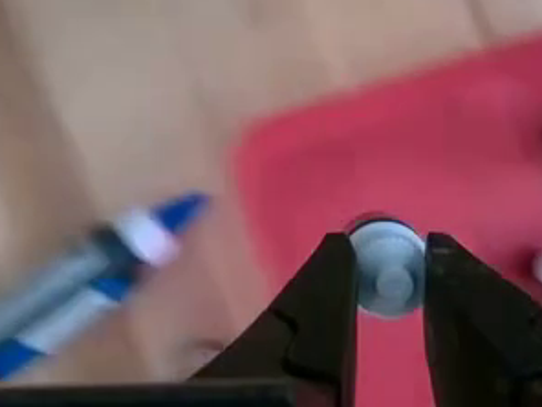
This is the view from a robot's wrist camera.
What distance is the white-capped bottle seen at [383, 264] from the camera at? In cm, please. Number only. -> 10.5
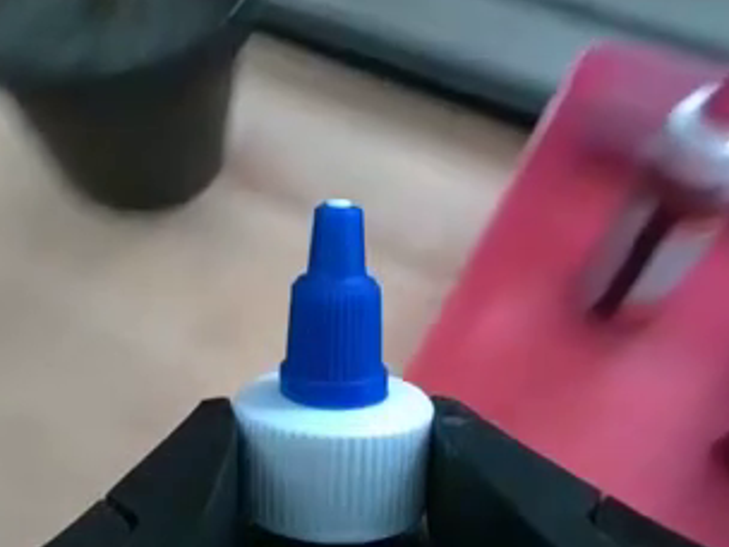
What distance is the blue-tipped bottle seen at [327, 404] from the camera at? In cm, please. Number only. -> 9.5
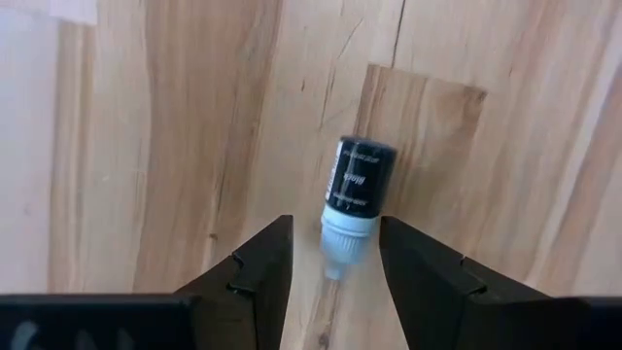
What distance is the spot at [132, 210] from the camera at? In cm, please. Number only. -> 10.8
